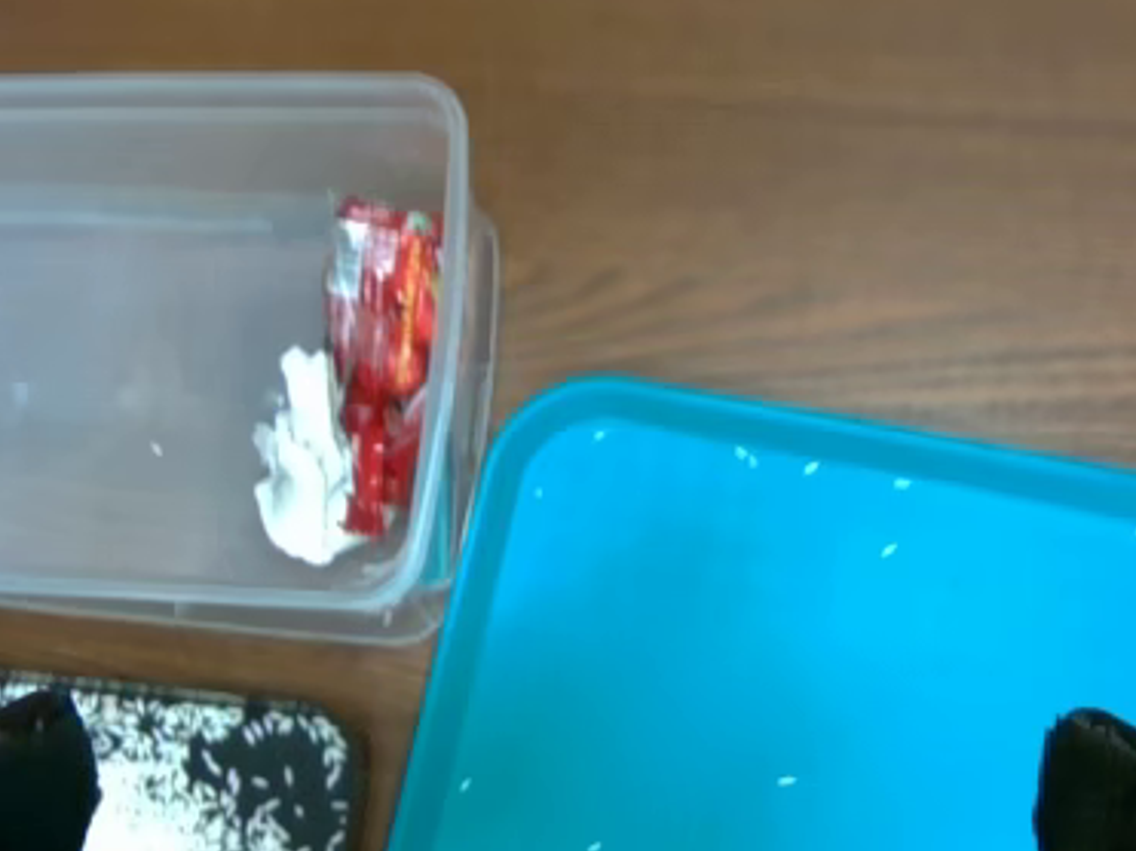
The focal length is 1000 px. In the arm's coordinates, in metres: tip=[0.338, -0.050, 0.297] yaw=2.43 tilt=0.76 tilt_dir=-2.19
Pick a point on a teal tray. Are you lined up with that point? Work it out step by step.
Teal tray: at (794, 607)
Spot straight below the gripper: (631, 717)
Gap right in the picture ≈ 0.063 m
Gap up in the picture ≈ 0.041 m
Picture right, in the arm's axes = (cos(yaw), sin(yaw)) = (cos(2.43), sin(2.43)) = (-0.757, 0.653)
Picture up, in the arm's axes = (-sin(yaw), cos(yaw)) = (-0.653, -0.757)
Move = gap right × picture right + gap up × picture up = 0.063 × (-0.757, 0.653) + 0.041 × (-0.653, -0.757) = (-0.074, 0.010) m
Target = tip + move = (0.338, -0.050) + (-0.074, 0.010) = (0.264, -0.040) m
Length of the move = √((-0.074)² + 0.010²) = 0.075 m
Lined up (within 0.02 m)? 0.075 ≥ 0.02, so no
